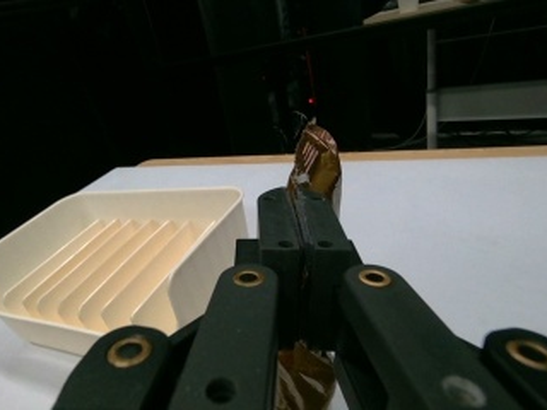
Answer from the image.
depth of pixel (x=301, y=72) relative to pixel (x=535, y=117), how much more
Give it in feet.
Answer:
2.0 ft
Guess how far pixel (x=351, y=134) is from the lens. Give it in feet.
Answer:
6.2 ft
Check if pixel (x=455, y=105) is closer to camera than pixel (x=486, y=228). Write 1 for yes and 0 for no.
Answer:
0
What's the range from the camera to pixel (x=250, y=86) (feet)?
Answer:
5.3 ft
